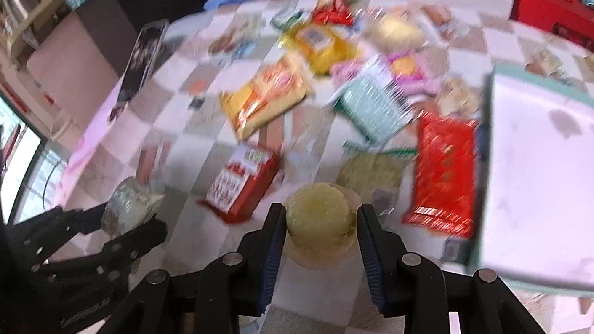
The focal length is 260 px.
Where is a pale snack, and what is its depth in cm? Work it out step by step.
Position in the image: (279, 86)
Opposite edges: (229, 118), (304, 73)
Apparent span = √((304 − 229)² + (118 − 73)²) = 87 px
Real span ≈ 9.3 cm
Depth = focal length × real span / apparent span = 260 × 9.3 / 87 = 27.8 cm
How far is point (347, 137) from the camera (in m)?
0.252
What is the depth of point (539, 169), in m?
0.186
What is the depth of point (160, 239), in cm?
14.7
